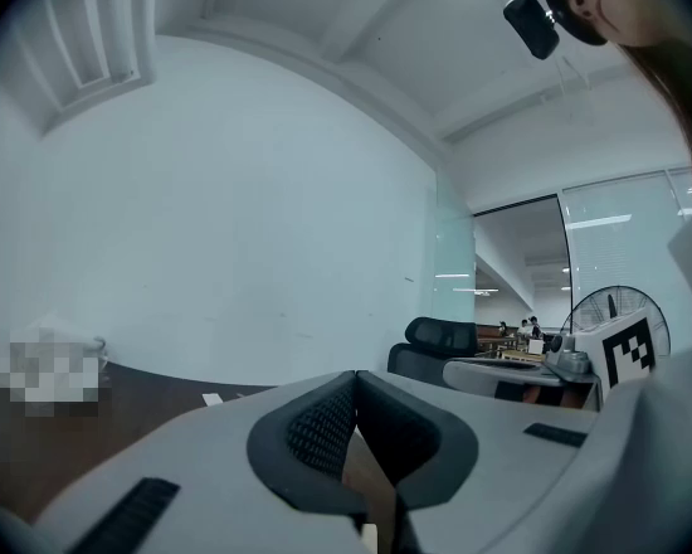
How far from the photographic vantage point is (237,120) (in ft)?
2.580

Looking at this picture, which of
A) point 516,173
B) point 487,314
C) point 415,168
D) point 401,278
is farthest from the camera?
point 487,314

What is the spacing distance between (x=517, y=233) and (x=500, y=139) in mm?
1946

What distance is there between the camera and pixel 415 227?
1.429m

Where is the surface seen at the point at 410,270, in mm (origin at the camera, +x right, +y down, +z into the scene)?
(477, -52, 1352)

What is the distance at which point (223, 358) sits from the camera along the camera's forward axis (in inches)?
27.88

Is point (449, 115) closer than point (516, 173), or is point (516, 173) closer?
point (516, 173)

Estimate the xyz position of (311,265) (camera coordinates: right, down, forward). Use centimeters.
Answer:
(-17.6, -6.1, 95.8)

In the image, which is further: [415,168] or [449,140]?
[449,140]

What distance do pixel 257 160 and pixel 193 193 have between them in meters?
0.352

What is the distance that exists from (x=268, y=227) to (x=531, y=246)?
4.918 meters

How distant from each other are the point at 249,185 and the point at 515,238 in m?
4.636

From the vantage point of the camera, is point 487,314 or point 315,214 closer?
point 315,214

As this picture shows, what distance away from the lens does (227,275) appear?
2.467ft

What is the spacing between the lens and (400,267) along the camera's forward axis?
1.297 metres

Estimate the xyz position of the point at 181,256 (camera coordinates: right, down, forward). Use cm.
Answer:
(-68.5, -8.9, 65.9)

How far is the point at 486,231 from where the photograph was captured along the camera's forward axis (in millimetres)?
2628

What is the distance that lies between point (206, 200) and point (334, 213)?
645 millimetres

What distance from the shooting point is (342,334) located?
3.347 ft

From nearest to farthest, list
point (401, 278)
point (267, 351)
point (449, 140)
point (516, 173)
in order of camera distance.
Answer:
point (267, 351)
point (401, 278)
point (516, 173)
point (449, 140)

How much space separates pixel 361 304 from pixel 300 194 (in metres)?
0.700

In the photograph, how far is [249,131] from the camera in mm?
822

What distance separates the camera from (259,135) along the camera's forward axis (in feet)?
2.789
